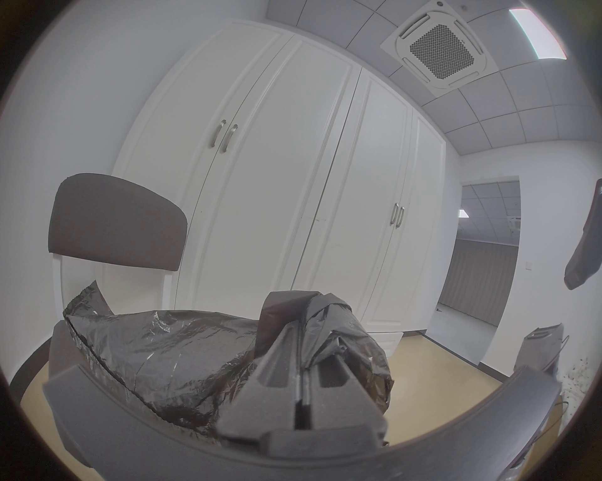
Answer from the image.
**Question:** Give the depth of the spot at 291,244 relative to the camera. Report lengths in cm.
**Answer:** around 57.3 cm

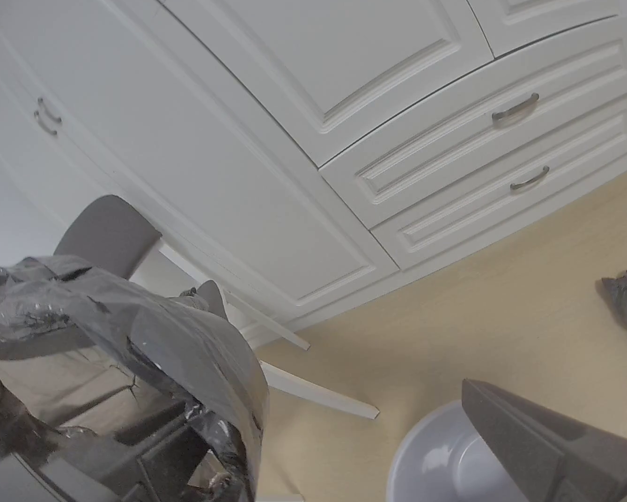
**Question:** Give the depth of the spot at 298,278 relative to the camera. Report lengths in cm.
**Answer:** around 70.8 cm

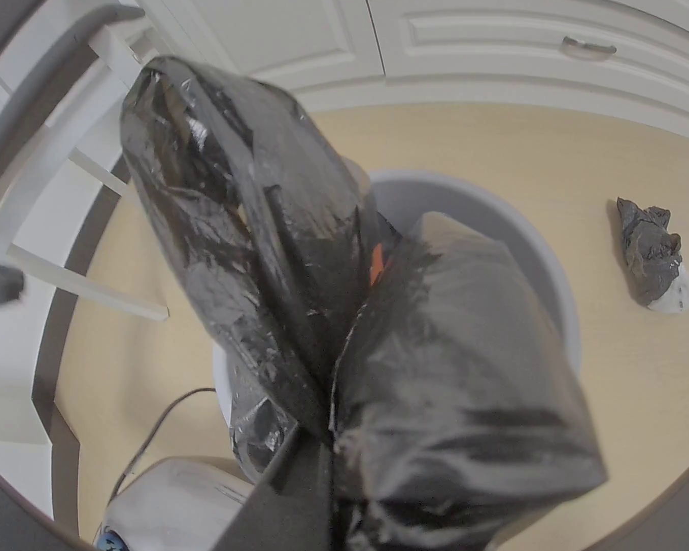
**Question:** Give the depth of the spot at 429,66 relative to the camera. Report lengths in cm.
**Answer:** around 41.6 cm

